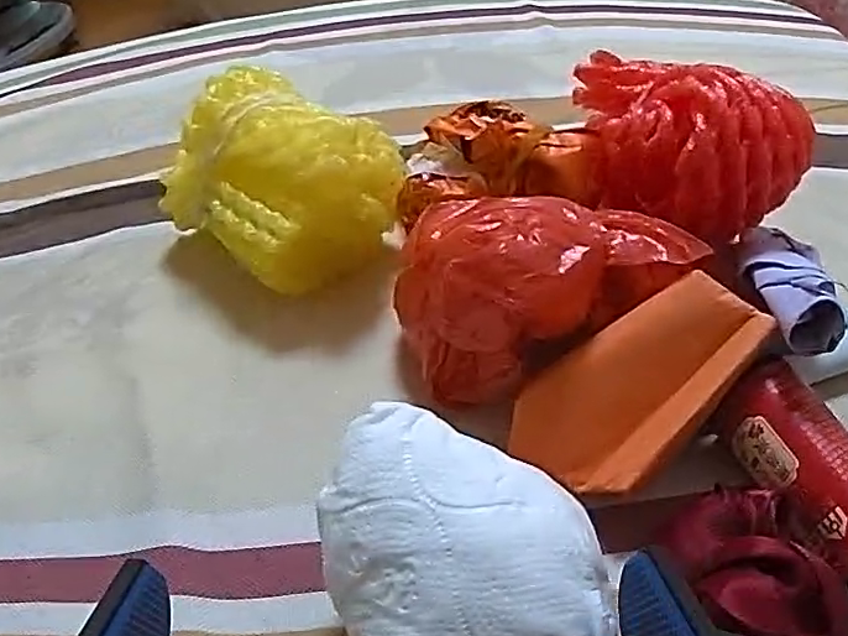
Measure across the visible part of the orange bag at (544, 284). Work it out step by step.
Real size ≈ 3.4 cm
Opposite edges: (486, 198), (577, 333)
Size in pixels = √((577 − 486)² + (333 − 198)²) = 163 px
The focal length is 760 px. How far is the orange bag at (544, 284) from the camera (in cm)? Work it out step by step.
Depth = focal length × real size / size in pixels = 760 × 3.4 / 163 = 15.9 cm
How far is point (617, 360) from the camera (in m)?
0.152
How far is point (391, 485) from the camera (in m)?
0.117
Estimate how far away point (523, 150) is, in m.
0.193
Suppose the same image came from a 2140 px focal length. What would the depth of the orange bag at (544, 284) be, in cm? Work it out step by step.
Depth = focal length × real size / size in pixels = 2140 × 3.4 / 163 = 44.6 cm
